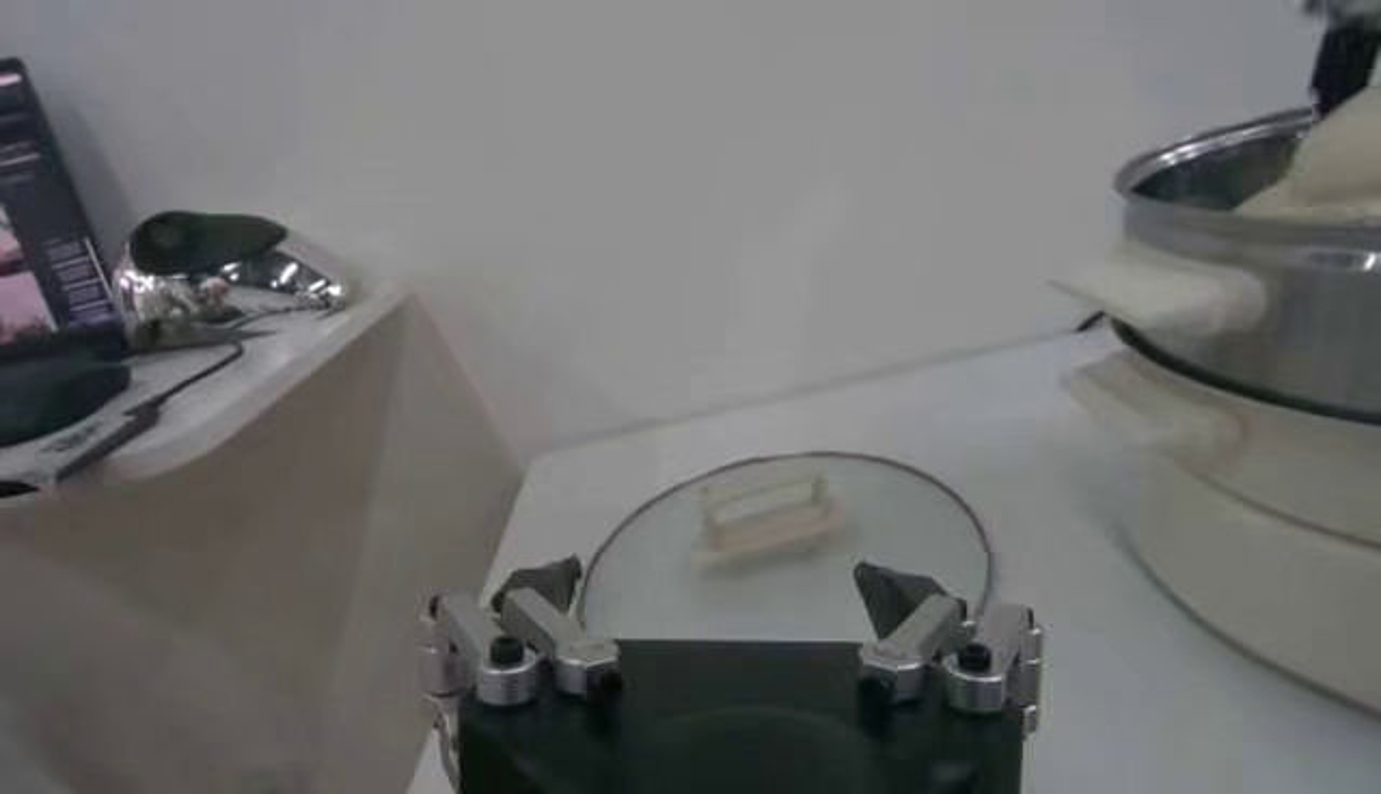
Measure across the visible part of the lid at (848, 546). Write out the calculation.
True span ≈ 27.6 cm
Opposite edges: (605, 546), (987, 546)
Span in the image = 987 - 605 = 382 px
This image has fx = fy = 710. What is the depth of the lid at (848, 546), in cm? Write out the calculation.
Distance from the camera = focal length × true span / span in the image = 710 × 27.6 / 382 = 51.3 cm
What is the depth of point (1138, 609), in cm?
38.7
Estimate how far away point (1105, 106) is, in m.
0.622
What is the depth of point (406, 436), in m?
0.744
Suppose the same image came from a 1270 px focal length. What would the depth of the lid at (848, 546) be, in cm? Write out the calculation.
Distance from the camera = focal length × true span / span in the image = 1270 × 27.6 / 382 = 91.8 cm
